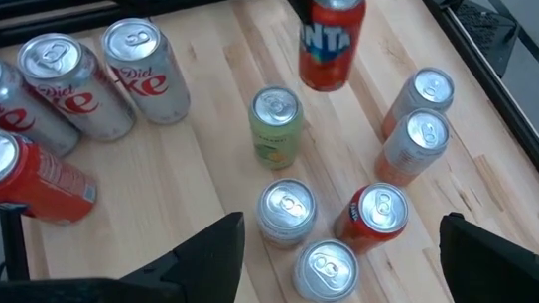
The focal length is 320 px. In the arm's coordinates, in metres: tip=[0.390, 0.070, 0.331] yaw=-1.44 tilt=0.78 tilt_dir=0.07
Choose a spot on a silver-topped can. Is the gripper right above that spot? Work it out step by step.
Silver-topped can: pixel (327, 266)
Where the gripper would land: (311, 282)
Error right in the image ≈ 0.015 m
Error up in the image ≈ 0.015 m
Image right, in the arm's axes = (cos(yaw), sin(yaw)) = (cos(-1.44), sin(-1.44)) = (0.130, -0.991)
Image up, in the arm's axes = (-sin(yaw), cos(yaw)) = (0.991, 0.130)
Move = error right * image right + error up * image up = 0.015 * (0.130, -0.991) + 0.015 * (0.991, 0.130) = (0.017, -0.013) m
New position = tip + move = (0.390, 0.070) + (0.017, -0.013) = (0.407, 0.057) m
Distance to move = sqrt(0.017^2 + (-0.013)^2) = 0.021 m
Lined up (within 0.02 m)? 0.021 >= 0.02, so no
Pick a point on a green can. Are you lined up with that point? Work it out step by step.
Green can: pixel (276, 115)
Where the gripper would land: (311, 282)
Error right in the image ≈ -0.044 m
Error up in the image ≈ 0.181 m
Image right, in the arm's axes = (cos(yaw), sin(yaw)) = (cos(-1.44), sin(-1.44)) = (0.130, -0.991)
Image up, in the arm's axes = (-sin(yaw), cos(yaw)) = (0.991, 0.130)
Move = error right * image right + error up * image up = -0.044 * (0.130, -0.991) + 0.181 * (0.991, 0.130) = (0.174, 0.067) m
New position = tip + move = (0.390, 0.070) + (0.174, 0.067) = (0.564, 0.137) m
Distance to move = sqrt(0.174^2 + 0.067^2) = 0.186 m
Lined up (within 0.02 m)? 0.186 >= 0.02, so no
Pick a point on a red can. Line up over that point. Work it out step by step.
Red can: pixel (43, 188)
Where the gripper would land: (311, 282)
Error right in the image ≈ -0.261 m
Error up in the image ≈ 0.080 m
Image right, in the arm's axes = (cos(yaw), sin(yaw)) = (cos(-1.44), sin(-1.44)) = (0.130, -0.991)
Image up, in the arm's axes = (-sin(yaw), cos(yaw)) = (0.991, 0.130)
Move = error right * image right + error up * image up = -0.261 * (0.130, -0.991) + 0.080 * (0.991, 0.130) = (0.045, 0.269) m
New position = tip + move = (0.390, 0.070) + (0.045, 0.269) = (0.435, 0.339) m
Distance to move = sqrt(0.045^2 + 0.269^2) = 0.273 m
Lined up before the move (within 0.02 m)? 0.273 >= 0.02, so no
